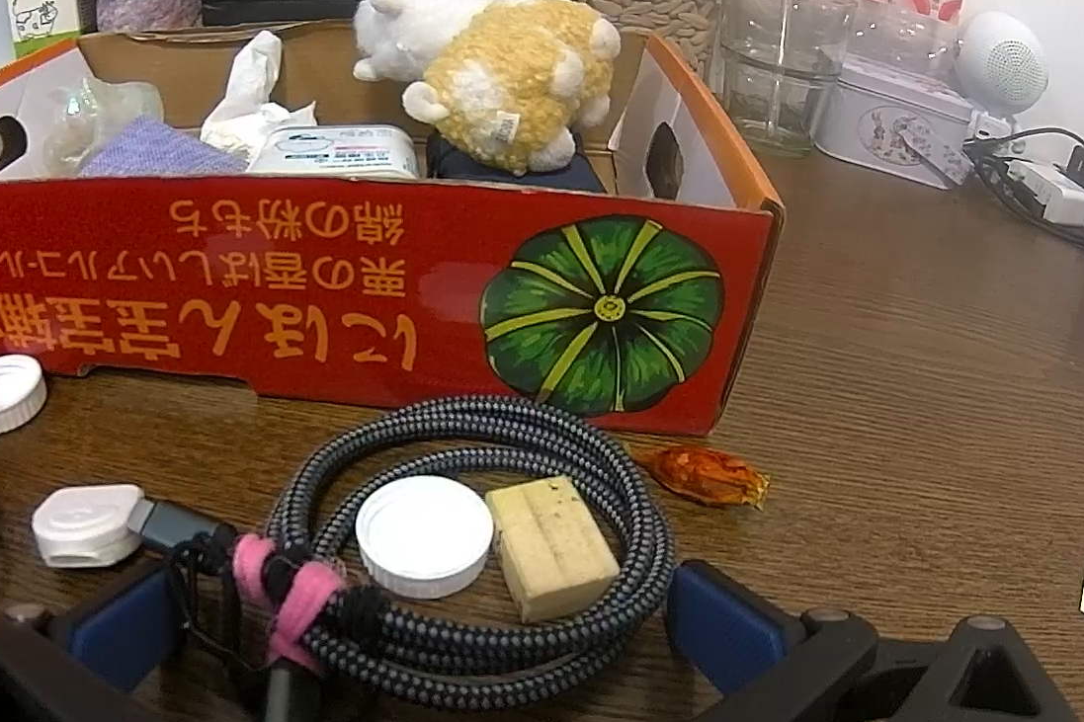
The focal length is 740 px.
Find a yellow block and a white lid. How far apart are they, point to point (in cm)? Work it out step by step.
Yellow block: at (554, 547), depth ≈ 15.6 cm
White lid: at (426, 537), depth ≈ 15.8 cm
Difference across the image ≈ 2.8 cm
Depth difference = 15.8 - 15.6 = 0.2 cm
Distance = sqrt(difference across the image^2 + depth difference^2) = sqrt(2.8^2 + 0.2^2) = 2.8 cm
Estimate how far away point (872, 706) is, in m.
0.076
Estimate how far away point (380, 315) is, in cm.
18.6
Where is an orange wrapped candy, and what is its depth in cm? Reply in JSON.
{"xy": [708, 473], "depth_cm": 17.1}
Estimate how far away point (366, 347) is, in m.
0.193
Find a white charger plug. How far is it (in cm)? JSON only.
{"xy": [85, 524], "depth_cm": 15.5}
